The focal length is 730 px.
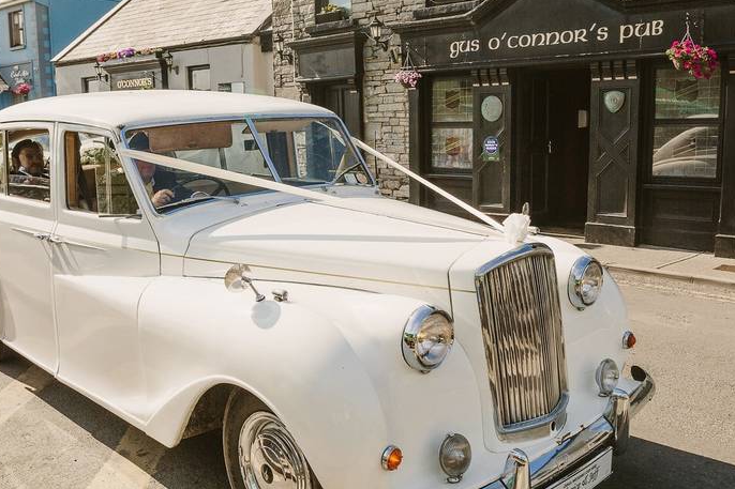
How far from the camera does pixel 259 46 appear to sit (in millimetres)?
17465

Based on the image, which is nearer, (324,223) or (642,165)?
(324,223)

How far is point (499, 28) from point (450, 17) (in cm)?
96

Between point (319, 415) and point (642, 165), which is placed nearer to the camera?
point (319, 415)

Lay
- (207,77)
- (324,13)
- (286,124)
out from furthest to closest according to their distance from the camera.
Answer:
(207,77)
(324,13)
(286,124)

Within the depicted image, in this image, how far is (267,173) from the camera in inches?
169

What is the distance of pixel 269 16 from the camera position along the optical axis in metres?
17.7

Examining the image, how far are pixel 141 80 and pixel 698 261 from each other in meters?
16.8

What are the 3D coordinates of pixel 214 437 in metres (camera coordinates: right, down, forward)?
(-0.88, 1.11, 4.28)

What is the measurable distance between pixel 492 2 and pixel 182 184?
28.8ft

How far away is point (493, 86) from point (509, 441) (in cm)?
980

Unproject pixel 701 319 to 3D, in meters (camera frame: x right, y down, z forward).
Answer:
(3.15, 0.71, 6.70)

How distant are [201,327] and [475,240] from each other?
4.15 ft

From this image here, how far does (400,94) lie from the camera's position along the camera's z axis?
44.4ft

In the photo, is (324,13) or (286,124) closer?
(286,124)

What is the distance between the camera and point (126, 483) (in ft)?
12.5

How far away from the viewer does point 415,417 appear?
106 inches

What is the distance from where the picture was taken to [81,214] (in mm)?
4264

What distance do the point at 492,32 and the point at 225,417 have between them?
9.83 meters

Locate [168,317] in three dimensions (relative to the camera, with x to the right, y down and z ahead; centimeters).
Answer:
(-91, 33, 341)

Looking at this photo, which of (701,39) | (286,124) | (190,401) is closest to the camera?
(190,401)

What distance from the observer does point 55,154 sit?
14.6 ft

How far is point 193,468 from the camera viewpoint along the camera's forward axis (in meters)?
3.93
